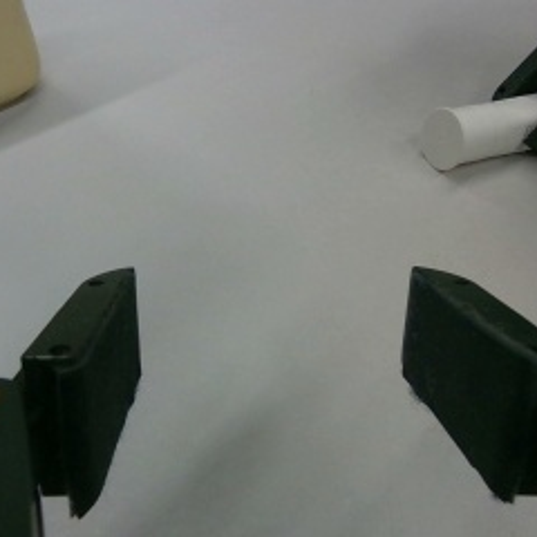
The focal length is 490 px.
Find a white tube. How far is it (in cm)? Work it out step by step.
Position in the image: (482, 130)
Opposite edges: (495, 102), (503, 155)
Size in the image = √((503 - 495)² + (155 - 102)²) = 54 px
Physical size ≈ 2.4 cm
Depth = focal length · physical size / size in the image = 490 · 2.4 / 54 = 21.8 cm
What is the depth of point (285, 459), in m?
0.14
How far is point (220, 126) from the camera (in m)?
0.24
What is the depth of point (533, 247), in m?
0.19
